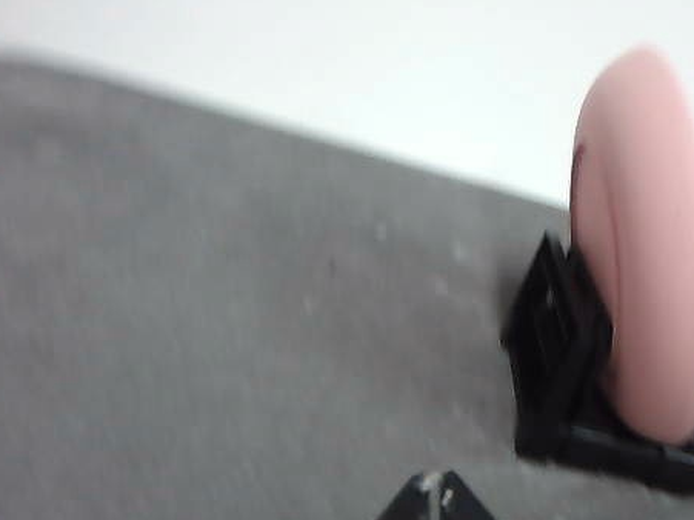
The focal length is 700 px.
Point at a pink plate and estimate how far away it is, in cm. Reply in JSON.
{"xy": [648, 242], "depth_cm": 27.6}
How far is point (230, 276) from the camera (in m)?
0.408
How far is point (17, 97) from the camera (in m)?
0.525
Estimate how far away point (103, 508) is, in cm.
25.1
